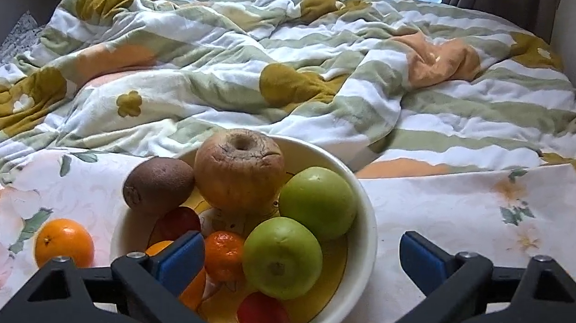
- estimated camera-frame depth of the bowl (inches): 9.4
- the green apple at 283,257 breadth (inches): 2.0
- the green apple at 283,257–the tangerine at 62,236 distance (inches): 7.3
